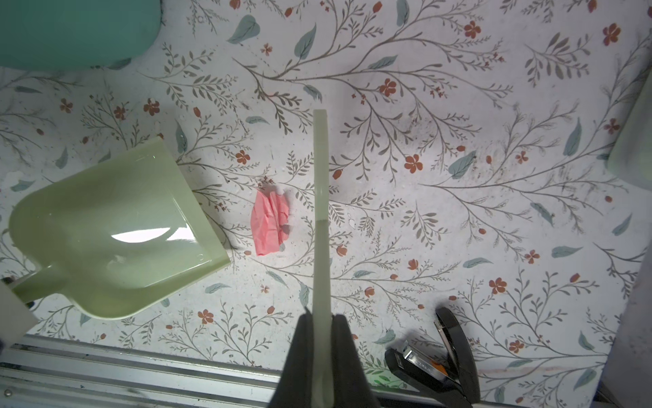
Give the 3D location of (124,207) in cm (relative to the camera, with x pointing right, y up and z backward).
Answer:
(-18.2, -0.7, -20.8)

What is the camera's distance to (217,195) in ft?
0.824

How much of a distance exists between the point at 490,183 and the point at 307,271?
215 millimetres

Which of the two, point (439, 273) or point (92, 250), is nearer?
point (92, 250)

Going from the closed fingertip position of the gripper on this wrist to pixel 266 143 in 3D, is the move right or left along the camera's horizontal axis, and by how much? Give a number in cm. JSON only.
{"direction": "left", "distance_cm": 6.0}

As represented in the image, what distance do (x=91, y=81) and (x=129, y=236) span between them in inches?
6.30

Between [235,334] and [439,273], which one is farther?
[235,334]

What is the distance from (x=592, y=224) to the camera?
0.792 ft

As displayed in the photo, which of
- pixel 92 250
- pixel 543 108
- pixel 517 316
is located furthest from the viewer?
pixel 517 316

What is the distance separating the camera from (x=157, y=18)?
21.5 cm

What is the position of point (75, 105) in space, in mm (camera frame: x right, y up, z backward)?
(-263, 92, -241)

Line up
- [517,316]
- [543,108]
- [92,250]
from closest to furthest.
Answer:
[92,250], [543,108], [517,316]

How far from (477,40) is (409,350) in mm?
303

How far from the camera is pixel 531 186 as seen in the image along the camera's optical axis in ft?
0.779

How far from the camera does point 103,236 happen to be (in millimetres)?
207

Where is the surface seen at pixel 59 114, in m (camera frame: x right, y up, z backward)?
(-0.282, 0.085, -0.243)

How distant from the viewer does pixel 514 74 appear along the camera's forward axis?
221 mm

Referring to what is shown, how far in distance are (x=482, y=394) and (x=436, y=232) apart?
0.204m

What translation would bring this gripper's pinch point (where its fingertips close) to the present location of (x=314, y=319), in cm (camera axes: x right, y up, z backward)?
(-0.2, 0.8, 0.8)

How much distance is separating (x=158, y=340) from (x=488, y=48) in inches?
18.70

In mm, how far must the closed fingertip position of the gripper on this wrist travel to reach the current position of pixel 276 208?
169

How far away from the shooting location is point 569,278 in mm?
251

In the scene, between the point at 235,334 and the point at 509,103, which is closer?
the point at 509,103

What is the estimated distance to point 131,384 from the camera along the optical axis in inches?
11.68

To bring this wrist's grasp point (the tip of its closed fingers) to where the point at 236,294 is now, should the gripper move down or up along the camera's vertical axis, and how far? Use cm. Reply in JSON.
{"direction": "down", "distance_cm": 5.5}

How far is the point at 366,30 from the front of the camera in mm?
220
